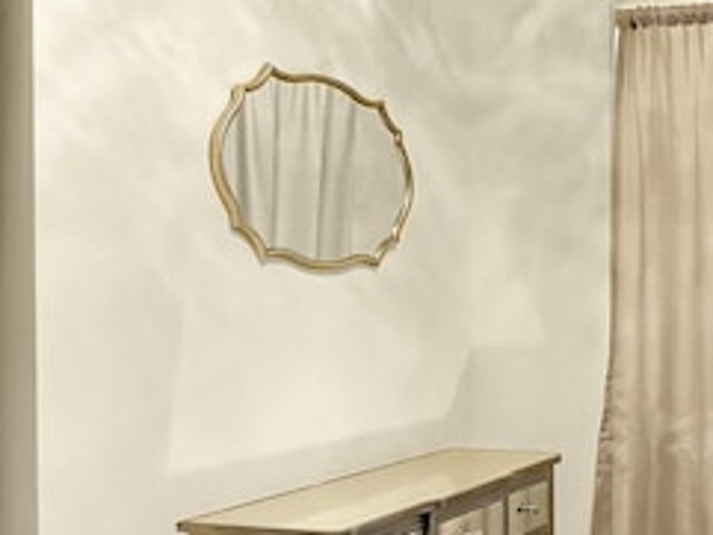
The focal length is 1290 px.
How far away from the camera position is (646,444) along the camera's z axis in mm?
3719

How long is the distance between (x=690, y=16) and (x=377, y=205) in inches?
43.7

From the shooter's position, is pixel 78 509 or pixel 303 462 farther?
pixel 303 462

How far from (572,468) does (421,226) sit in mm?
883

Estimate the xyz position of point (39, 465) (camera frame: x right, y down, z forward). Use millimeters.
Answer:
(-544, 349, 2337)

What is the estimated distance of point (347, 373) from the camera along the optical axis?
3298 mm

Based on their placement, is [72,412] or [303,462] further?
[303,462]

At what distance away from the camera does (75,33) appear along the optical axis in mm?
2461

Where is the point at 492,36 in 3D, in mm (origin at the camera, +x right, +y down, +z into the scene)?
(431, -719, 4065)

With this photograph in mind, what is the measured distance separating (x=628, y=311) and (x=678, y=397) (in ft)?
0.97

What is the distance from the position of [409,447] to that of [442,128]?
98cm

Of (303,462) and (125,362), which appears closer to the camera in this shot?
(125,362)

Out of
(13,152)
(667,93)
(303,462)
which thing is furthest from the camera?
(667,93)

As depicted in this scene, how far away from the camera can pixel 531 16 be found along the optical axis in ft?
13.1

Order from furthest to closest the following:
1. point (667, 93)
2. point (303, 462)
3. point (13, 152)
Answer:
point (667, 93)
point (303, 462)
point (13, 152)

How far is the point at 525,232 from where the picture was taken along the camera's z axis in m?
3.99

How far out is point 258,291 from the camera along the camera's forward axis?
2.95 metres

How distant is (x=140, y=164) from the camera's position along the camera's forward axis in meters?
2.61

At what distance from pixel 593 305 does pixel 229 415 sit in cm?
146

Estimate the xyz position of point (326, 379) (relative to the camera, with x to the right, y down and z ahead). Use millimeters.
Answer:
(-68, 278, 3204)

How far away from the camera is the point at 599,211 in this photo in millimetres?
3884

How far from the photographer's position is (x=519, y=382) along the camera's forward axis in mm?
3969

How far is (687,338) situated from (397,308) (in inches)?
34.0
